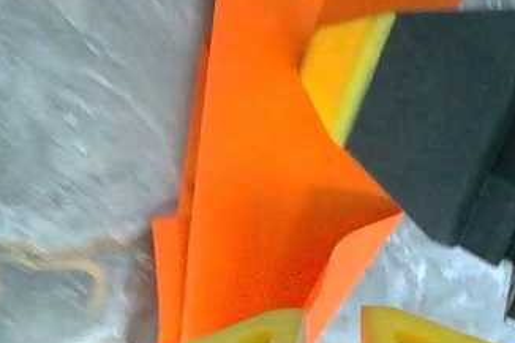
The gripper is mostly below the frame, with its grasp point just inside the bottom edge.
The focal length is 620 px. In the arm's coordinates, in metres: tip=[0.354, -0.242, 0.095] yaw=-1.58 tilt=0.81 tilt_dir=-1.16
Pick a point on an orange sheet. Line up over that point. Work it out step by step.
Orange sheet: pixel (280, 225)
Spot straight below the gripper: (104, 219)
Error right in the picture ≈ 0.053 m
Error up in the picture ≈ -0.013 m
Picture right, in the arm's axes = (cos(yaw), sin(yaw)) = (cos(-1.58), sin(-1.58)) = (-0.009, -1.000)
Picture up, in the arm's axes = (-sin(yaw), cos(yaw)) = (1.000, -0.009)
Move = error right * picture right + error up * picture up = 0.053 * (-0.009, -1.000) + (-0.013) * (1.000, -0.009) = (-0.013, -0.053) m
New position = tip + move = (0.354, -0.242) + (-0.013, -0.053) = (0.341, -0.295) m
Length of the move = sqrt((-0.013)^2 + (-0.053)^2) = 0.055 m
Already lined up (within 0.02 m)? 0.055 >= 0.02, so no
